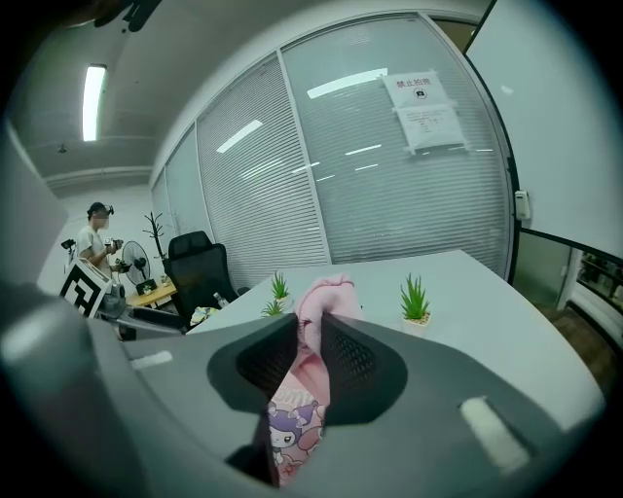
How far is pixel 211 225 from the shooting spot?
1.27 m

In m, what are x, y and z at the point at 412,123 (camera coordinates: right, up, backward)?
(0.488, 0.586, -0.509)

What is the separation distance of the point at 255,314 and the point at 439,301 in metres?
0.57

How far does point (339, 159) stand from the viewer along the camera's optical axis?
2.335ft

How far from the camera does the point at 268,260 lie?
42.02 inches

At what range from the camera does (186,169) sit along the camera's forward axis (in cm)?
129.0

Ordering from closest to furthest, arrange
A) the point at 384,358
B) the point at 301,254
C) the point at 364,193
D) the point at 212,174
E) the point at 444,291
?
1. the point at 384,358
2. the point at 444,291
3. the point at 364,193
4. the point at 301,254
5. the point at 212,174

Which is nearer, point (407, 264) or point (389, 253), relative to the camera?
point (407, 264)

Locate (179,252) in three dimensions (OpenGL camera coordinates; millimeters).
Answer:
(-1017, -67, -912)

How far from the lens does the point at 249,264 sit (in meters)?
1.16

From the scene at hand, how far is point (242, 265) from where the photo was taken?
120.7cm

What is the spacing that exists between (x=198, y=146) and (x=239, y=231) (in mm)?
1065

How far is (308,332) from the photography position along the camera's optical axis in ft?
0.34

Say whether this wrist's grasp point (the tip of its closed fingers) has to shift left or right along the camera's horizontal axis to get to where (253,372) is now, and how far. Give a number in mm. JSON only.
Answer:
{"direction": "left", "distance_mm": 22}

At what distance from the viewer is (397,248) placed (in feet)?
2.33

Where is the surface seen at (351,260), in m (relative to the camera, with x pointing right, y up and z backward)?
(0.231, -0.094, -0.825)

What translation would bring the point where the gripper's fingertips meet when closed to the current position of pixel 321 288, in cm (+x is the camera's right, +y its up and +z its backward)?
(1.5, 1.6, -1.2)

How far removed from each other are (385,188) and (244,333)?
0.79 meters

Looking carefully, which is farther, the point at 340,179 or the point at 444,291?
the point at 340,179

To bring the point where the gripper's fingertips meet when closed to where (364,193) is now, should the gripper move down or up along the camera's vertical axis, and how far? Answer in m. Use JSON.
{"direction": "up", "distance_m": 0.314}

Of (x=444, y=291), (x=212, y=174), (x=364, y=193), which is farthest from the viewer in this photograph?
(x=212, y=174)

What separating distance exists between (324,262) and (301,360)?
2.576 feet

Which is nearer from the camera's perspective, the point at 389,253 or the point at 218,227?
the point at 389,253

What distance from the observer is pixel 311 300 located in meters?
0.11

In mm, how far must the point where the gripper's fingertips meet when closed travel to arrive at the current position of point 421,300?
257

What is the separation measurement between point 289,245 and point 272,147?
65.1 centimetres

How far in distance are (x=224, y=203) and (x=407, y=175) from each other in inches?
51.51
